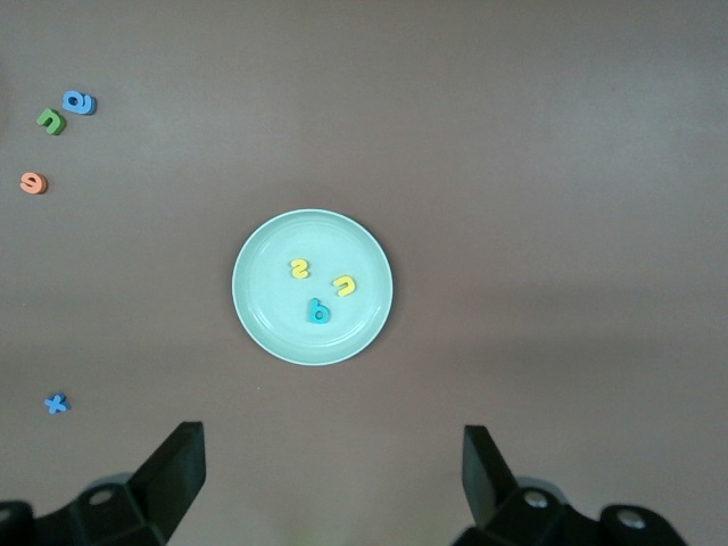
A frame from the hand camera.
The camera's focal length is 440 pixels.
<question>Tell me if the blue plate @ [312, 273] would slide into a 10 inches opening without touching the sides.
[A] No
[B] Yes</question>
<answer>B</answer>
